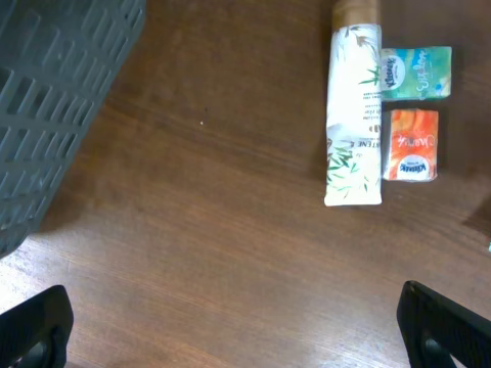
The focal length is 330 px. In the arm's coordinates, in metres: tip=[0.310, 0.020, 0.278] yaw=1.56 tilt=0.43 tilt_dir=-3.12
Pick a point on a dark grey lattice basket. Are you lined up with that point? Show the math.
Dark grey lattice basket: at (16, 60)
Where the gripper would land: (240, 207)
Error right in the picture ≈ -0.134 m
Error up in the picture ≈ 0.105 m
Picture right, in the arm's axes = (cos(yaw), sin(yaw)) = (cos(1.56), sin(1.56)) = (0.011, 1.000)
Picture up, in the arm's axes = (-sin(yaw), cos(yaw)) = (-1.000, 0.011)
Move = error right × picture right + error up × picture up = -0.134 × (0.011, 1.000) + 0.105 × (-1.000, 0.011) = (-0.106, -0.133) m
Target = tip + move = (0.310, 0.020) + (-0.106, -0.133) = (0.204, -0.113) m
Length of the move = √((-0.106)² + (-0.133)²) = 0.170 m
Lined up (within 0.02 m)? 0.170 ≥ 0.02, so no
